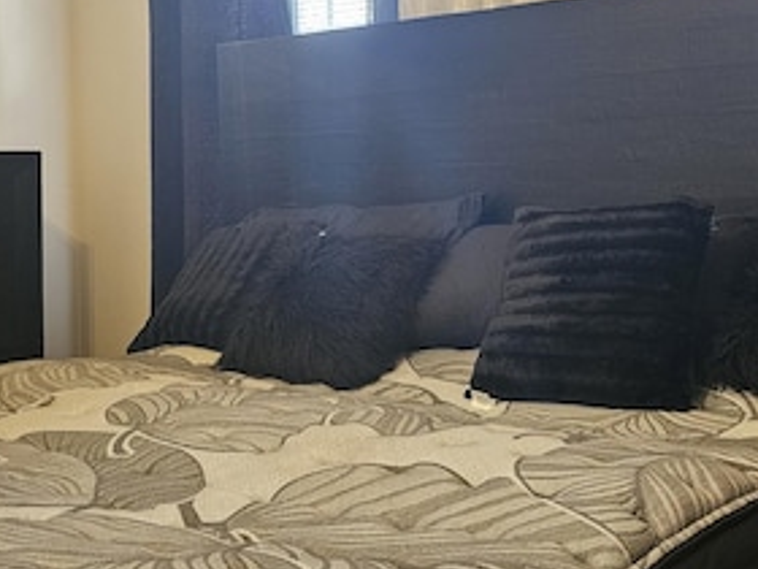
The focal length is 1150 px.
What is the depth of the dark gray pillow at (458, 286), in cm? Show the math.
Opposite edges: (492, 224), (439, 348)
Real span ≈ 25.7 cm
Apparent span = √((492 − 439)² + (348 − 224)²) = 135 px
Distance = focal length × real span / apparent span = 1150 × 25.7 / 135 = 218.9 cm
